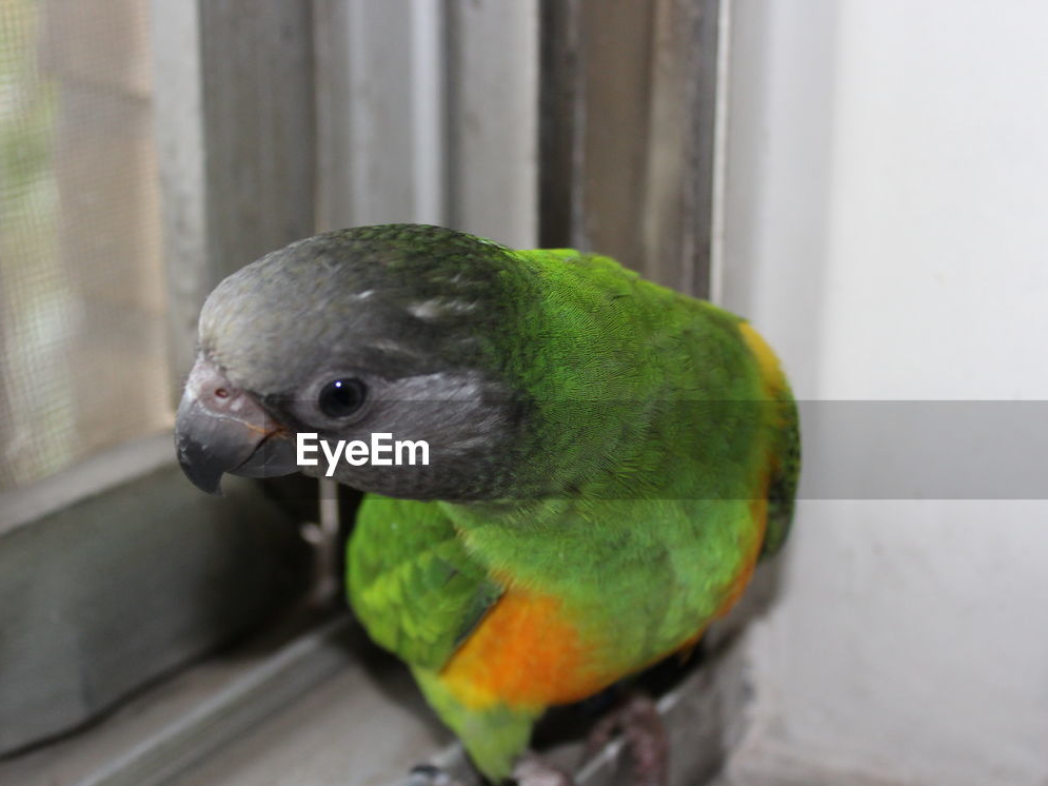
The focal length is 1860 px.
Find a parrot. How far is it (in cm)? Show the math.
Pixel: (510, 478)
Opposite edges: (278, 251), (688, 650)
Size in the image = √((688 − 278)² + (650 − 251)²) = 572 px
Physical size ≈ 8.5 cm
Depth = focal length × physical size / size in the image = 1860 × 8.5 / 572 = 27.6 cm
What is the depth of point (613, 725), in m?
0.336
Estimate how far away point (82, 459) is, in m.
0.331
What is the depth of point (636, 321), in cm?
27.4
